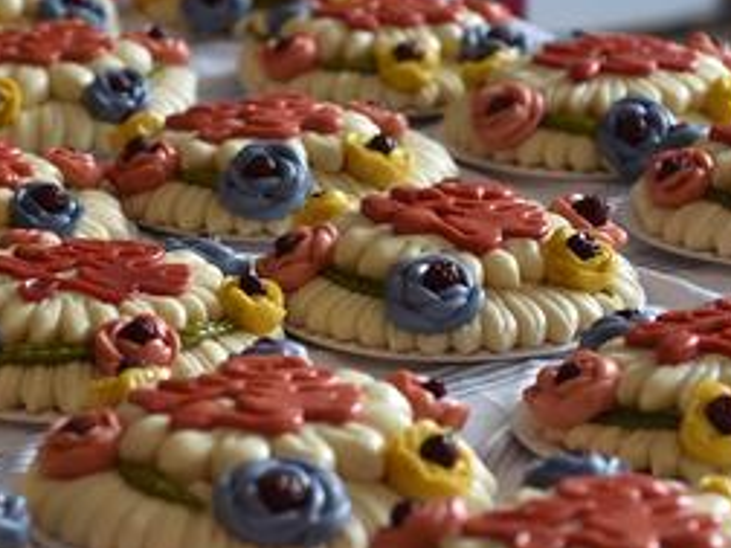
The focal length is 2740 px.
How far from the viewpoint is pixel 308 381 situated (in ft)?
4.70

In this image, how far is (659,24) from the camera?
16.6ft

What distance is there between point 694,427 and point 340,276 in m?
0.33

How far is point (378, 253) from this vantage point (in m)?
1.69

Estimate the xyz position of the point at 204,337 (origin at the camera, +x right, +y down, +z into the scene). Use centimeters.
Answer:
(-9, 4, 161)

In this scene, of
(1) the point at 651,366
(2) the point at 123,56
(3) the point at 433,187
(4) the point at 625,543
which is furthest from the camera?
(2) the point at 123,56

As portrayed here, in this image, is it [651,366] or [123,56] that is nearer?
[651,366]

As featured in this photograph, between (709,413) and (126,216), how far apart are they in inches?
23.1

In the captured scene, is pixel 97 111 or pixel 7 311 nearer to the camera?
pixel 7 311

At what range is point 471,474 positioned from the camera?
1402 millimetres

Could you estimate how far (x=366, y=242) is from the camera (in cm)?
170

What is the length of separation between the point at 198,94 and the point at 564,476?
38.0 inches

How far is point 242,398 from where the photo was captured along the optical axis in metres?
1.41

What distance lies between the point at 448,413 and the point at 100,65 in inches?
28.5

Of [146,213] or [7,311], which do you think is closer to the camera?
[7,311]

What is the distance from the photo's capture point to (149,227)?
6.24 feet

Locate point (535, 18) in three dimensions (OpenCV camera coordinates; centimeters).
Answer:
(29, -44, 480)

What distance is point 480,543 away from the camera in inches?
49.9

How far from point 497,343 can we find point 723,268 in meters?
0.24

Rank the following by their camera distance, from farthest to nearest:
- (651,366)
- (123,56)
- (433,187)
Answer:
(123,56) → (433,187) → (651,366)

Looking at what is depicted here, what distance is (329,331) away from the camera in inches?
66.2

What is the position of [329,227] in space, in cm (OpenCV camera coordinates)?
(-2, -3, 175)

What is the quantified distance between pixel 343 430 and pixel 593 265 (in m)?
0.34
